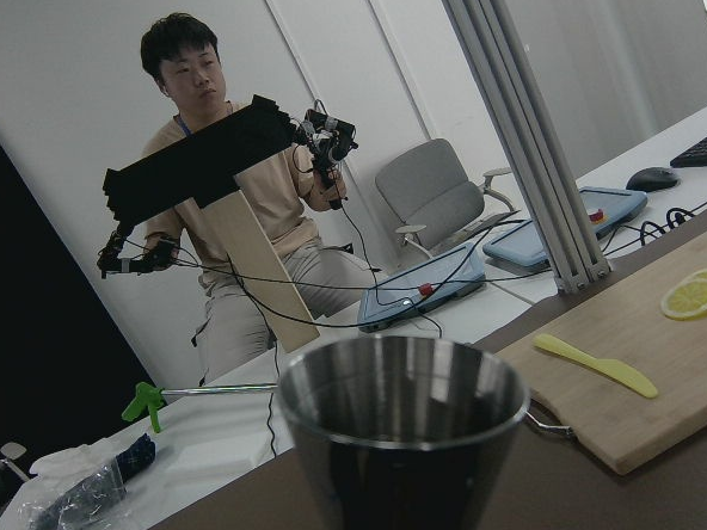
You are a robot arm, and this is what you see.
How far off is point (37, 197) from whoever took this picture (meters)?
2.325 m
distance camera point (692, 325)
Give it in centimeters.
54.9 cm
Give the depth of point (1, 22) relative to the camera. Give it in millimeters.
2187 mm
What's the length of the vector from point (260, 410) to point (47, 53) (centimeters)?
193.1 cm
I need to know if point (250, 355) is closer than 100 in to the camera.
Yes
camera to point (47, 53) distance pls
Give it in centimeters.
224.5 cm
